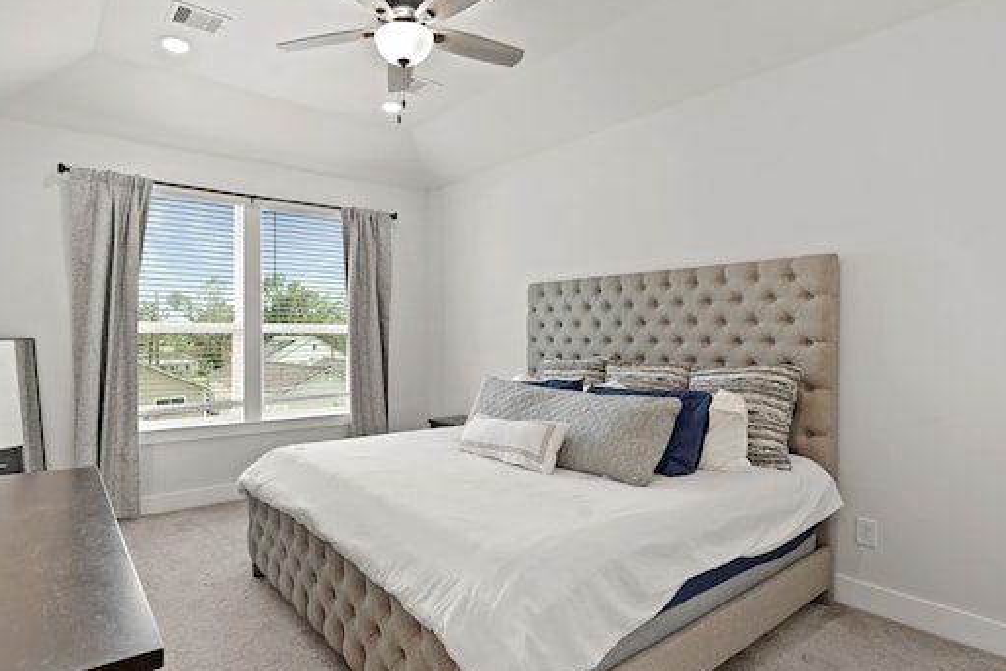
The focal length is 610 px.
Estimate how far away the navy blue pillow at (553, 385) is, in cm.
352.0
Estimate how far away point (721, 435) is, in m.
2.705
